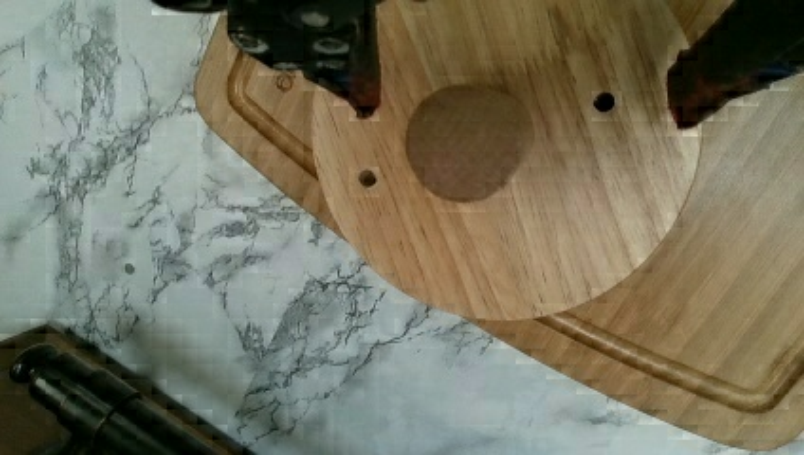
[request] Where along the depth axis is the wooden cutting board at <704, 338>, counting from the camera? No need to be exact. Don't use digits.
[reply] Two hundred thirty-two millimetres.
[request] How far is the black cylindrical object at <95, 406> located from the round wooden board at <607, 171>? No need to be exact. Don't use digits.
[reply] Two hundred thirteen millimetres.
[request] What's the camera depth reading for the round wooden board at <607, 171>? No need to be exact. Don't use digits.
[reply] One hundred ninety-eight millimetres.
